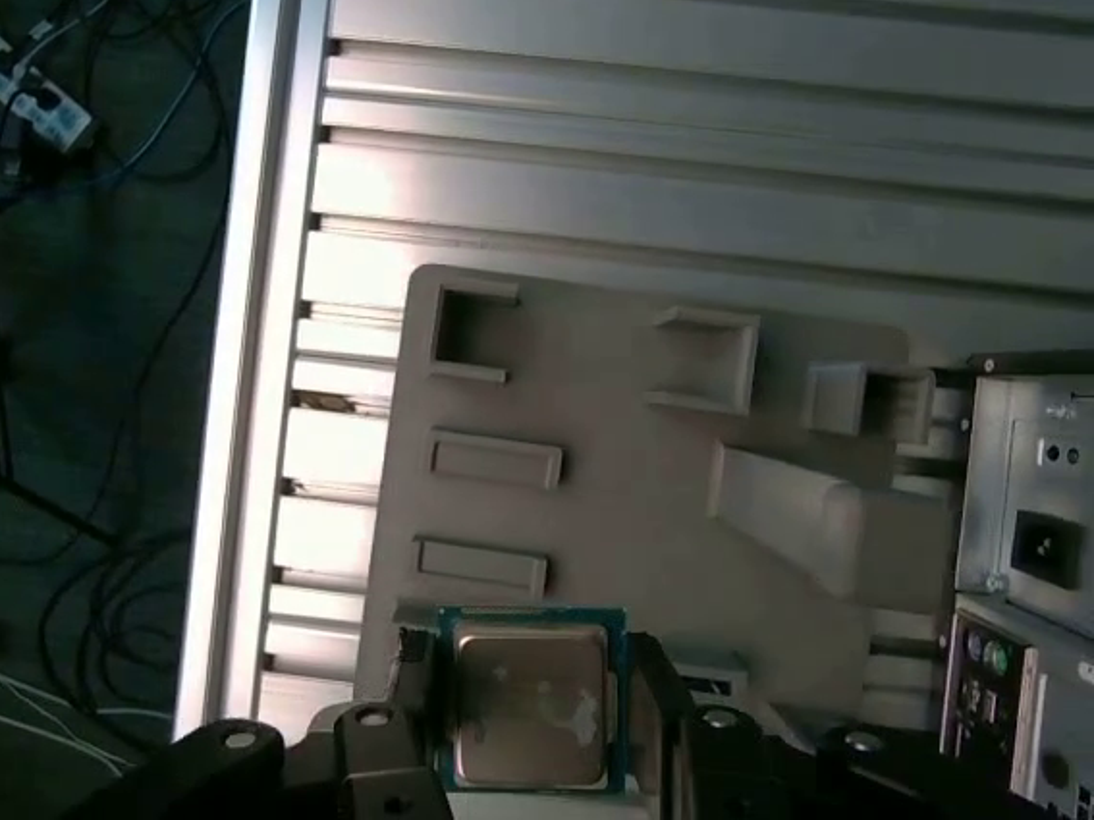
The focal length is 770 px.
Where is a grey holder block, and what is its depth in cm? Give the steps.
Pixel: (855, 400)
Edge pixels: (805, 391), (931, 407)
Apparent size = sqrt((931 - 805)^2 + (407 - 391)^2) = 127 px
True size: about 4.9 cm
Depth = focal length * true size / apparent size = 770 * 4.9 / 127 = 29.7 cm
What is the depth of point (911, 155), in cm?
33.3
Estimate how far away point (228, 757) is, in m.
0.098
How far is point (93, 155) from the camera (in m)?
1.195
